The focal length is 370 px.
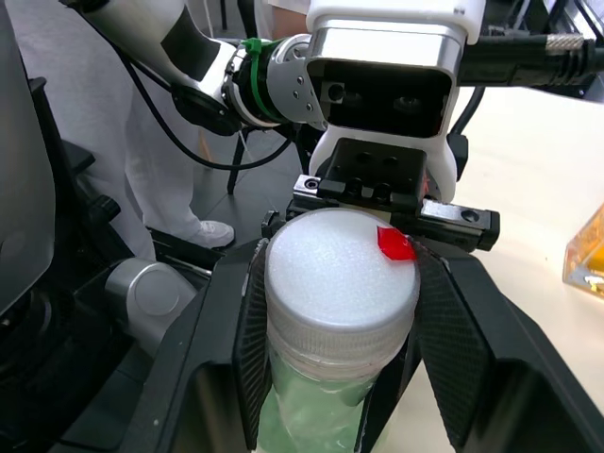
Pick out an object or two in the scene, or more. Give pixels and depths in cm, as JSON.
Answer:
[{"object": "cap", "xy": [341, 274], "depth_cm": 8.5}]

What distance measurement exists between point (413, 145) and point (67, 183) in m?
0.453

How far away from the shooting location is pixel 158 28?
263 millimetres

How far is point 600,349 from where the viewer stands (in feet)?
0.921

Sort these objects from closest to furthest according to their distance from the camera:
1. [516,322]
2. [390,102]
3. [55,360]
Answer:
[516,322] → [390,102] → [55,360]

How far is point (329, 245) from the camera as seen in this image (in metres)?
0.098

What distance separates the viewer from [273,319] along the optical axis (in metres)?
0.087

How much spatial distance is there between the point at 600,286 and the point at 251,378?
0.361 meters

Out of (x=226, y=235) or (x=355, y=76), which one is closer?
(x=355, y=76)

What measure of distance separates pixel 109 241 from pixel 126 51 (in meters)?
0.316

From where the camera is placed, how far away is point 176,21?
10.64 inches

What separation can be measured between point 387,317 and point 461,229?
55 millimetres

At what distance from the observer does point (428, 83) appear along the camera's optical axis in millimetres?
94

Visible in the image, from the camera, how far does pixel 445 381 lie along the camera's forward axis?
0.235ft

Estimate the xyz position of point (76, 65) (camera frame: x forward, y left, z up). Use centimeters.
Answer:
(54.2, 32.8, 23.4)

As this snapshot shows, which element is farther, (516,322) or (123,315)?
(123,315)

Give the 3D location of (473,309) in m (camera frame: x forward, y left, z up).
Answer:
(0.064, -0.030, -0.015)

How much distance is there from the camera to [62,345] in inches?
15.17
